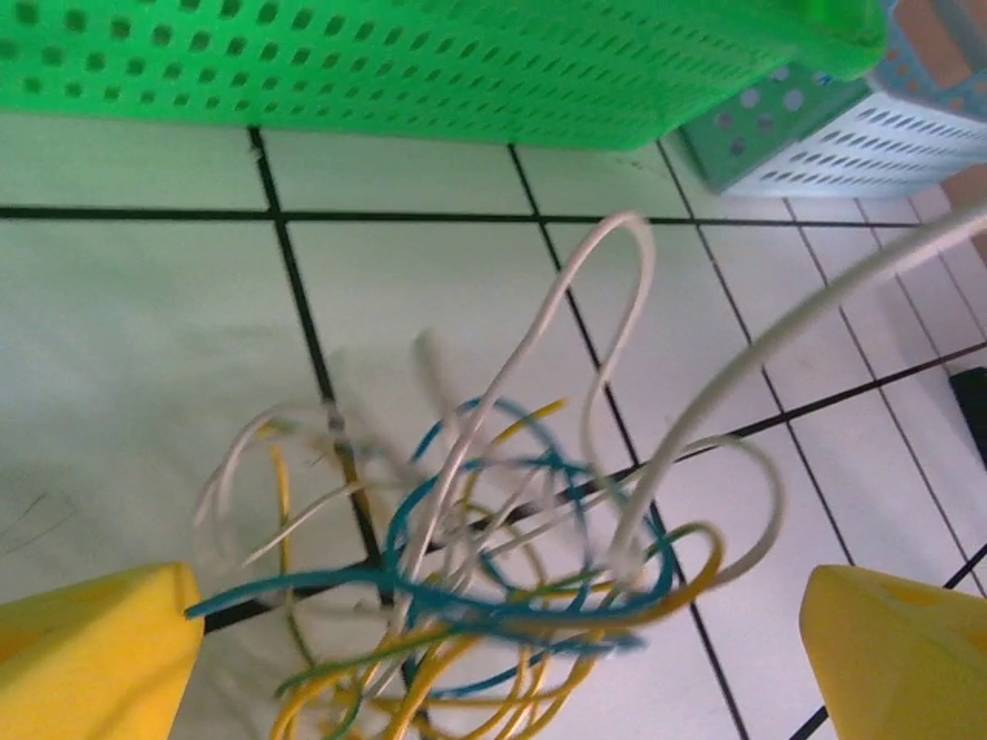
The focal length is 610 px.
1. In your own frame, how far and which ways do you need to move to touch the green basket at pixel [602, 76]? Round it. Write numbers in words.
Right: three centimetres; up: seven centimetres; forward: fourteen centimetres.
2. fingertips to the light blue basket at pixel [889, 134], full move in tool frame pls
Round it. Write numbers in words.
Right: nineteen centimetres; up: five centimetres; forward: twenty-five centimetres.
